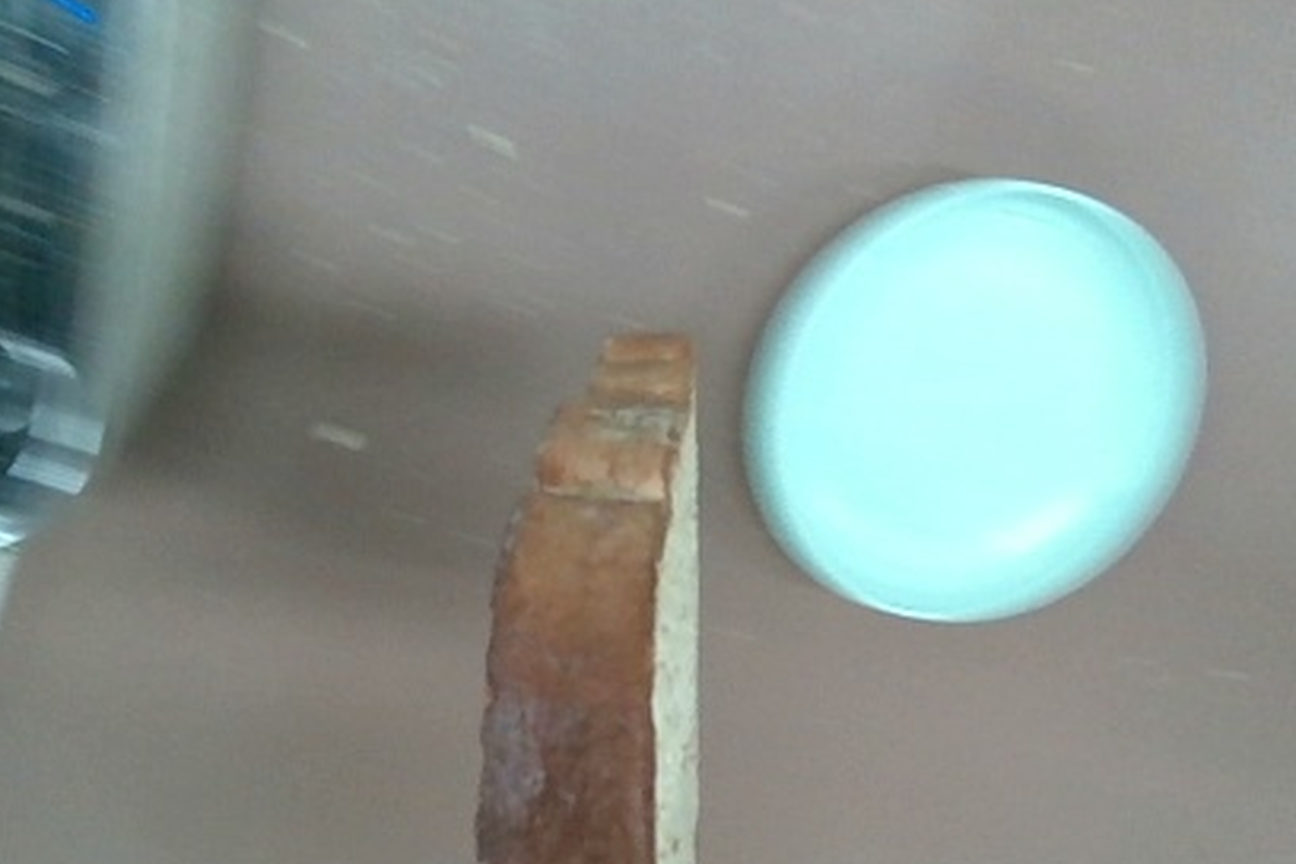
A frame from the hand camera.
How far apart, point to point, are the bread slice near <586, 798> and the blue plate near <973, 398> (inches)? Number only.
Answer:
18
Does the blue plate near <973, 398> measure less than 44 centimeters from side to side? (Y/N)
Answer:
Y
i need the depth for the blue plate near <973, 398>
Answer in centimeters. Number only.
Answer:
54
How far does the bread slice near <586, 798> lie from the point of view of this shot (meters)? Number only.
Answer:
0.12
